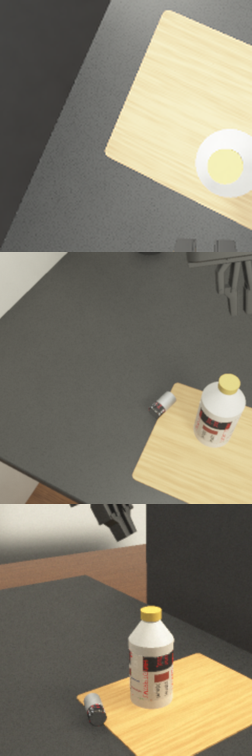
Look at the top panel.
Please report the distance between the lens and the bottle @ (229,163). 229 mm
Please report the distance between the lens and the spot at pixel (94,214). 448 mm
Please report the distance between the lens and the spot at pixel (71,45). 849 mm
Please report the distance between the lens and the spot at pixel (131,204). 425 mm
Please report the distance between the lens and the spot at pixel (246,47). 371 mm
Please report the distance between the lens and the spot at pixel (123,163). 431 mm
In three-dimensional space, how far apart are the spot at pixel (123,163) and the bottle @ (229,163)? 219 mm
